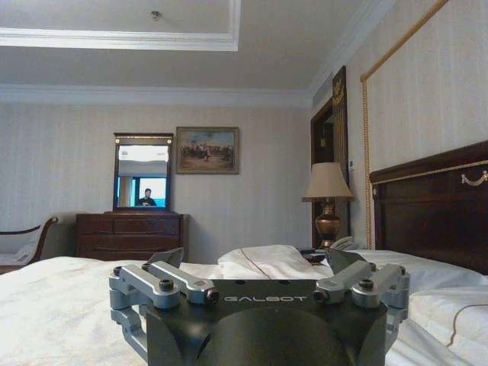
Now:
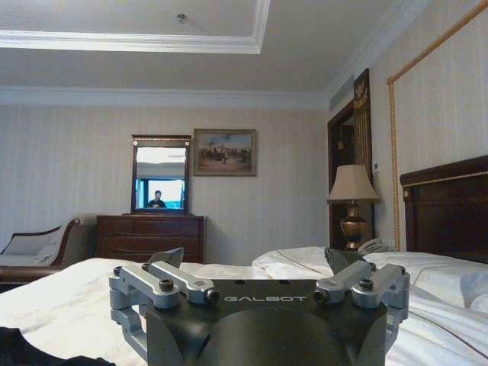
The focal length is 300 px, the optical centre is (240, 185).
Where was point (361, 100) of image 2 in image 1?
[338, 97]
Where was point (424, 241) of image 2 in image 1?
[391, 239]
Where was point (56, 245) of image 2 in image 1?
[34, 244]
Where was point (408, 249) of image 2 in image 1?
[377, 247]
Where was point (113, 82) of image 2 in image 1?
[94, 80]
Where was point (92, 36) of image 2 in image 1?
[67, 34]
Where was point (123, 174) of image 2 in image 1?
[105, 172]
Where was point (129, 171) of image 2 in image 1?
[110, 170]
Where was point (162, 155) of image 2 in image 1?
[144, 153]
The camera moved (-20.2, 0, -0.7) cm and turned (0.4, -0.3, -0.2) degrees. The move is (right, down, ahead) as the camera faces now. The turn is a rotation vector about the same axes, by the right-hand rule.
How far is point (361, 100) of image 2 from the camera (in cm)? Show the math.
Match in image 1: (338, 97)
Lens distortion: small
Corrected for the turn = (338, 97) rotated by (-0.4, 0.3, 0.2) degrees = (340, 99)
Shift in x = 340 - 361 = -21 px
Pixels from centre = 340 - 240 = 100 px
Depth = (focal length * move right - pixels from centre * move ahead) / shift = (300 * (-20.2) - 100 * (-0.7)) / (-21) = (-6060 - (-70)) / (-21) = -5990 / (-21) = 285.2 cm
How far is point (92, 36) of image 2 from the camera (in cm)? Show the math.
Match in image 1: (67, 34)
Lens distortion: small
Corrected for the turn = (67, 34) rotated by (-0.4, 0.3, 0.2) degrees = (70, 36)
Shift in x = 70 - 92 = -22 px
Pixels from centre = 70 - 240 = -170 px
Depth = (focal length * move right - pixels from centre * move ahead) / shift = (300 * (-20.2) - (-170) * (-0.7)) / (-22) = (-6060 - 119) / (-22) = -6179 / (-22) = 280.9 cm
